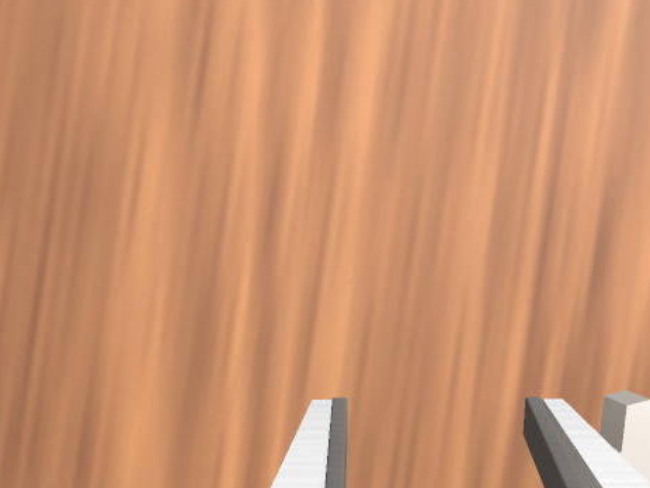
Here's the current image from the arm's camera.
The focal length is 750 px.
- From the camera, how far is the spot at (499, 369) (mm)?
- 115 mm from the camera.
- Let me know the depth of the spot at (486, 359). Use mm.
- The camera is 115 mm from the spot at (486, 359).
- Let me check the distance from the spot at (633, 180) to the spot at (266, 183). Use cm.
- ~5.7 cm
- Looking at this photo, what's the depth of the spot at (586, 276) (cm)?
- Approximately 11.6 cm.
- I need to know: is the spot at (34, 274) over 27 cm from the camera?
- No.
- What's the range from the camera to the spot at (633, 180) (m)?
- It's roughly 0.116 m from the lens.
